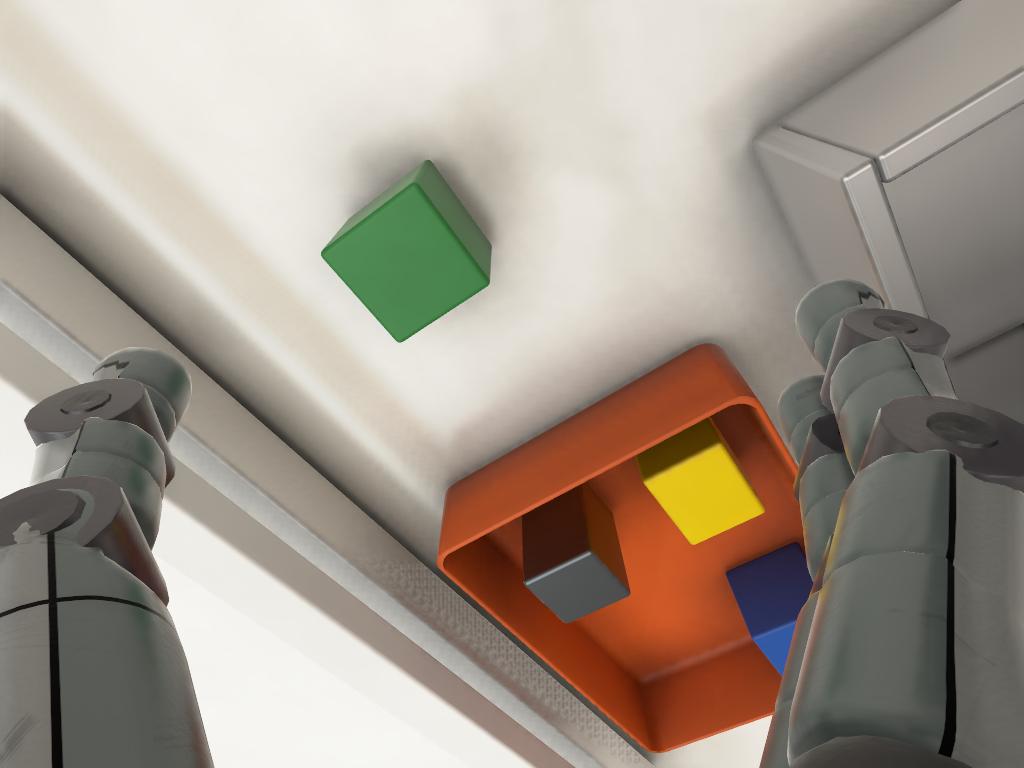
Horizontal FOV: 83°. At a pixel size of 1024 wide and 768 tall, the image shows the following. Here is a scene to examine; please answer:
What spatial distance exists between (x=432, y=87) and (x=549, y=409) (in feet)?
0.489

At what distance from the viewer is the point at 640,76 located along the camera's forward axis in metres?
0.208

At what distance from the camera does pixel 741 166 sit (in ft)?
0.737

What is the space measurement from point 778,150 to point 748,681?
12.32 inches

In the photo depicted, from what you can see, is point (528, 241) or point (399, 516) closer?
point (528, 241)

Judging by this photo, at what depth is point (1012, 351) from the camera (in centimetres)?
24.8

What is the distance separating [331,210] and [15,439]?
0.431 ft

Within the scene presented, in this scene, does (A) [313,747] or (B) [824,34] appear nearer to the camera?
(B) [824,34]

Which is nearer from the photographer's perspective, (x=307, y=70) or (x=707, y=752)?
(x=307, y=70)

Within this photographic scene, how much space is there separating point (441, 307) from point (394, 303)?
1.7 centimetres

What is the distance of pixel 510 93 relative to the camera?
0.210 m

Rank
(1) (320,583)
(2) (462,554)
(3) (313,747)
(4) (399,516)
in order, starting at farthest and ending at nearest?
1. (3) (313,747)
2. (4) (399,516)
3. (2) (462,554)
4. (1) (320,583)

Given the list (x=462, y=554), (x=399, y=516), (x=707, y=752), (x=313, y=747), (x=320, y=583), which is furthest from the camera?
(x=707, y=752)

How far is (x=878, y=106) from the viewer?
0.176 m

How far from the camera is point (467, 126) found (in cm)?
21.6

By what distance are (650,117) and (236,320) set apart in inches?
7.59

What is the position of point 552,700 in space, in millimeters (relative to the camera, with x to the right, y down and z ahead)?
(26, 206, 374)

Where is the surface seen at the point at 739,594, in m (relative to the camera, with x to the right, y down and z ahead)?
(0.128, 0.118, 0.323)

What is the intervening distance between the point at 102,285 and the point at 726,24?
262mm

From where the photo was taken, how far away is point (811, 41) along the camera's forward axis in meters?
0.203

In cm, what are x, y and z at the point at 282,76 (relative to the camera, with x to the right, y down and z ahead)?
(-8.2, -11.0, 20.7)

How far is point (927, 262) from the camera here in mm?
240

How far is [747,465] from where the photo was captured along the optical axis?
29.9cm
